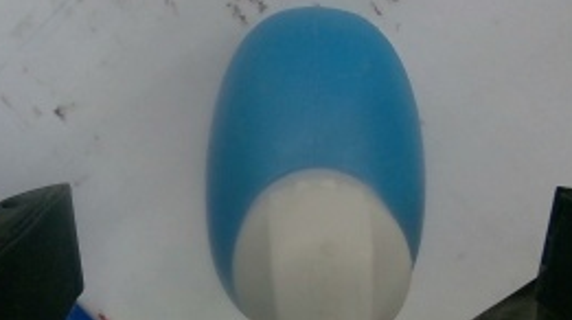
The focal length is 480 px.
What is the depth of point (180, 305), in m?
0.300
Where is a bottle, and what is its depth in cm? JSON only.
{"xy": [314, 156], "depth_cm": 9.0}
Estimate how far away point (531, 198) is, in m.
0.269
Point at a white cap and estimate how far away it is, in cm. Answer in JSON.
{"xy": [321, 259], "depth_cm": 8.1}
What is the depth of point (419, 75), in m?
0.257
